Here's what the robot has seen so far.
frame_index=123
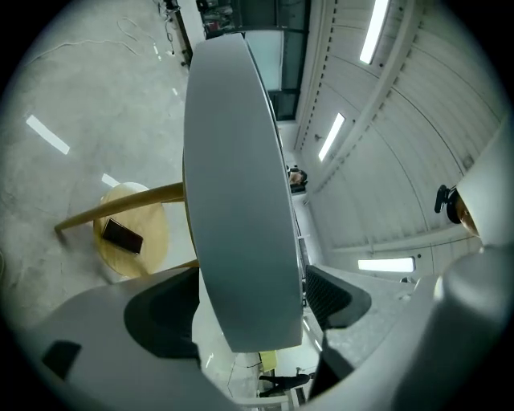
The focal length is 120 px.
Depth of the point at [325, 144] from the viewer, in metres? 2.78 meters
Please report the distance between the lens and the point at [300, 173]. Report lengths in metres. 2.21 meters
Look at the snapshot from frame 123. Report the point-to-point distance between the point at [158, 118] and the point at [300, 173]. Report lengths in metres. 2.39 meters
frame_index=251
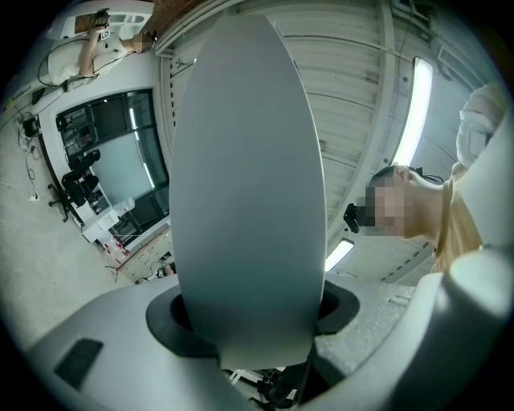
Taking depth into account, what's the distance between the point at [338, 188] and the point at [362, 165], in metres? 0.58 meters
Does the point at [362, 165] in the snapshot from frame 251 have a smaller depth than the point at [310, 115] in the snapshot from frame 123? Yes
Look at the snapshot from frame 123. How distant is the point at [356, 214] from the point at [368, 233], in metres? 0.58 meters
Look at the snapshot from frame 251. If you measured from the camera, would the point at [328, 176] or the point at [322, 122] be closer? The point at [322, 122]
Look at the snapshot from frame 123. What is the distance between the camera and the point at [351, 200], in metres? 2.78 meters
